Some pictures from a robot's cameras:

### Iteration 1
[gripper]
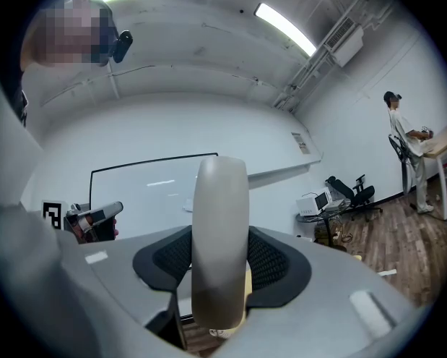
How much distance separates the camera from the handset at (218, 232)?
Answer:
0.080 m.

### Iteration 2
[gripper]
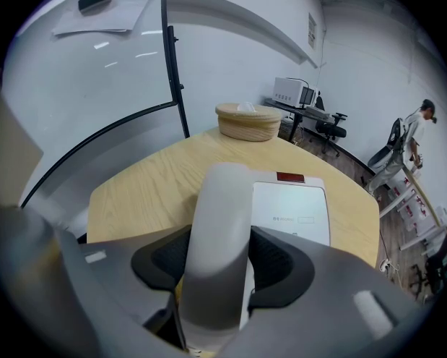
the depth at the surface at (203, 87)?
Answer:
0.654 m.
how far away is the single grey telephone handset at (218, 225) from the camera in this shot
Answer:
0.081 m.
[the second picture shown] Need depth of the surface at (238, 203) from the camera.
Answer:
0.090 m.
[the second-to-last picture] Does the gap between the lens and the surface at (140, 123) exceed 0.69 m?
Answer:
Yes.
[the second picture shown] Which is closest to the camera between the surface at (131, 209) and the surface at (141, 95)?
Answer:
The surface at (131, 209).
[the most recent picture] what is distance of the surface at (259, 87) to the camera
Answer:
0.927 m.
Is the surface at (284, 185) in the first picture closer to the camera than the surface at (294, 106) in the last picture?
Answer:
No.
